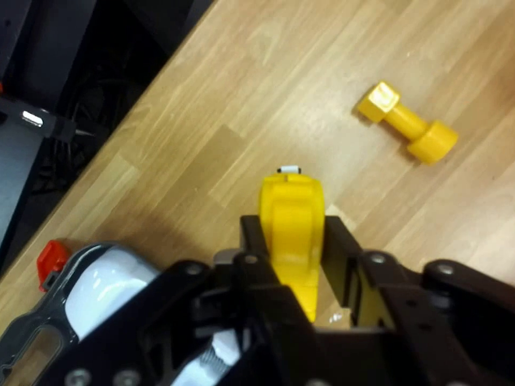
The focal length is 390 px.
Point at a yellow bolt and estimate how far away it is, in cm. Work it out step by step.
Pixel: (432, 137)
Opposite edges: (369, 92), (446, 153)
Size in the image = √((446 − 369)² + (153 − 92)²) = 98 px
Real size ≈ 7.0 cm
Depth = focal length × real size ÷ size in the image = 390 × 7.0 ÷ 98 = 27.9 cm
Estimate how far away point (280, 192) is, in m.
0.169
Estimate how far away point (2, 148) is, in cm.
32.6
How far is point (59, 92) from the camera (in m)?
0.316
